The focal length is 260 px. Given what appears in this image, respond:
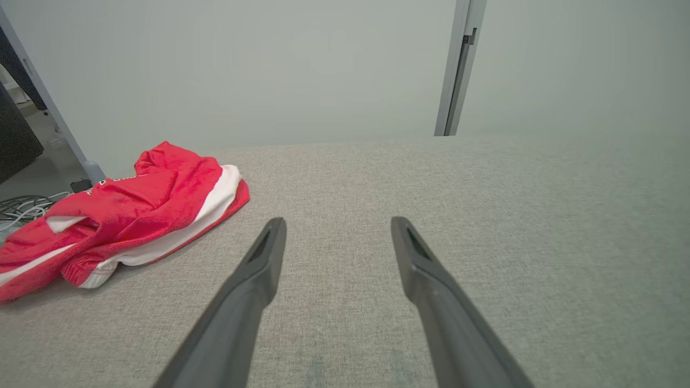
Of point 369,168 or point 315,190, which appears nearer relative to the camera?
point 315,190

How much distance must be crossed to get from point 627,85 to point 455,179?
2.478 ft

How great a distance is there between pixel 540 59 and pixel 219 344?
0.846m

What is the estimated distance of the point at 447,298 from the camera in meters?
0.070

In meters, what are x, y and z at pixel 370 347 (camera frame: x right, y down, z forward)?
(0.015, 0.086, 0.161)

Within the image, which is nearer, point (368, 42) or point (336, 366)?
point (336, 366)

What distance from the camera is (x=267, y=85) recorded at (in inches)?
24.40

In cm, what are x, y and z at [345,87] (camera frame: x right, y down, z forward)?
(0.2, -29.1, 63.5)

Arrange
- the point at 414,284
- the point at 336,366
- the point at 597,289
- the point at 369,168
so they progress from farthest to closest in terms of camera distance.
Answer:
the point at 369,168, the point at 597,289, the point at 336,366, the point at 414,284

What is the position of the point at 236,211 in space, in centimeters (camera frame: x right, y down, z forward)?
(-11.1, 0.4, 26.9)

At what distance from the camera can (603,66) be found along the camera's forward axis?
61.6 centimetres

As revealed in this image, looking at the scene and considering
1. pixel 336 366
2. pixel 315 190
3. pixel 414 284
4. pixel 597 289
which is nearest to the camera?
pixel 414 284

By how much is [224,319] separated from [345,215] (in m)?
0.194

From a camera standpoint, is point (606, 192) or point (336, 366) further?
point (606, 192)

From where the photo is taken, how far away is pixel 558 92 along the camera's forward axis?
25.95 inches

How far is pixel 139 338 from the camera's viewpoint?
0.170 metres

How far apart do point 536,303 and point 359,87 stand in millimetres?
591

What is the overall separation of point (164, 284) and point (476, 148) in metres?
0.399

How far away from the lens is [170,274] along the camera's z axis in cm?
20.9

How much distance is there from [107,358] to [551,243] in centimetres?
33.6

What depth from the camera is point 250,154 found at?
1.305 feet

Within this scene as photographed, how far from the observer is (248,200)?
0.928 ft

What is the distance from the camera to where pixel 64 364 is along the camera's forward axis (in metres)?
0.158
